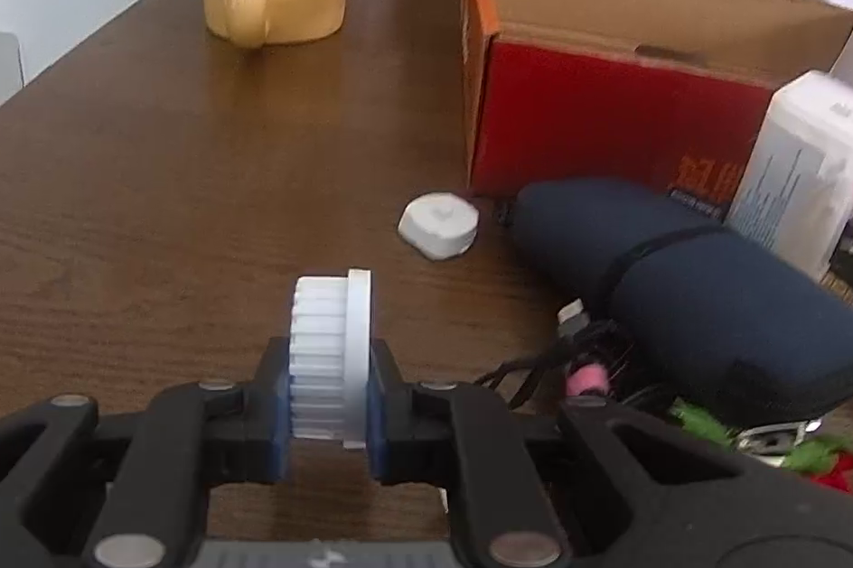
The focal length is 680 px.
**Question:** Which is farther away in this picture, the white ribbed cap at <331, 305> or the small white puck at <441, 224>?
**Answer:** The small white puck

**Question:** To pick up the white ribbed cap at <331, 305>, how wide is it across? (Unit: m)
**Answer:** 0.015 metres

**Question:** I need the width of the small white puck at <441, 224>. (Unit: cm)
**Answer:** 2.8 centimetres

